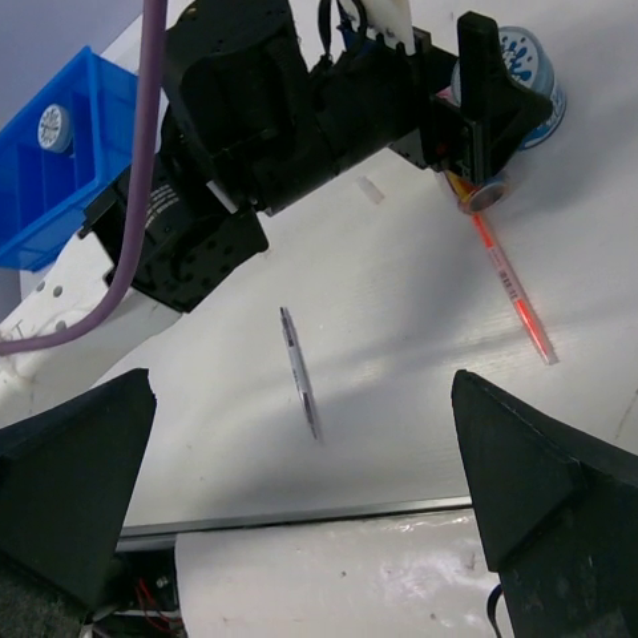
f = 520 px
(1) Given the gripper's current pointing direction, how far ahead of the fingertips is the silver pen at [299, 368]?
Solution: 0.213 m.
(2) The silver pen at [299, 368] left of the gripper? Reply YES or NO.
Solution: YES.
